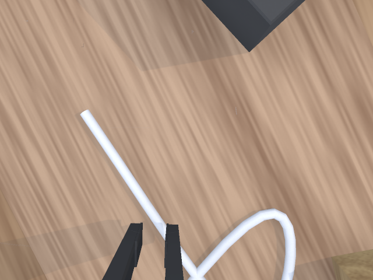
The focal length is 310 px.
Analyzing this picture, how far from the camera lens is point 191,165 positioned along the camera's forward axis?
6.92 inches

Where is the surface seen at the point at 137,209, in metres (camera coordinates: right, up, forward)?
(-0.029, -0.041, 0.180)

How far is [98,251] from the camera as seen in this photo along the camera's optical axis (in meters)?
0.184

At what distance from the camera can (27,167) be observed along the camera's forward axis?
18.1 centimetres

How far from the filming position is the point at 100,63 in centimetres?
17.3

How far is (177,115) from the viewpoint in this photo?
173mm

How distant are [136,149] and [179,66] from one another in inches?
2.07

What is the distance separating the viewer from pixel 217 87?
0.560 ft

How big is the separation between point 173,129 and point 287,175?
0.224ft

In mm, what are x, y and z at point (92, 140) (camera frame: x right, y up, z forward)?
(-55, 0, 177)

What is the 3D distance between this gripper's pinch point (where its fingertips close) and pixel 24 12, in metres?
0.145

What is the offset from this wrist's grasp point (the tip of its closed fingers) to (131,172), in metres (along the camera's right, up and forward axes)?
(-0.014, 0.032, 0.011)

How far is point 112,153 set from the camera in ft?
0.564

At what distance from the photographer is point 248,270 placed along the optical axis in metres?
0.180

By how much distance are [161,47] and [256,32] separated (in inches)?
2.27

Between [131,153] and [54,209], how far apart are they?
5.9 centimetres

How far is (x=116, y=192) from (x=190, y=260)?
0.058 meters

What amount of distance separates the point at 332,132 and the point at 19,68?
180 millimetres

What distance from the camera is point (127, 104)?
174mm

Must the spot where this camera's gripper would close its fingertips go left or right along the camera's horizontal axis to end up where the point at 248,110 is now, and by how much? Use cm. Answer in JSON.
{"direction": "right", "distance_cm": 5.1}

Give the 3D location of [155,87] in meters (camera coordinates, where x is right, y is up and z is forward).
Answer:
(-0.017, 0.029, 0.173)
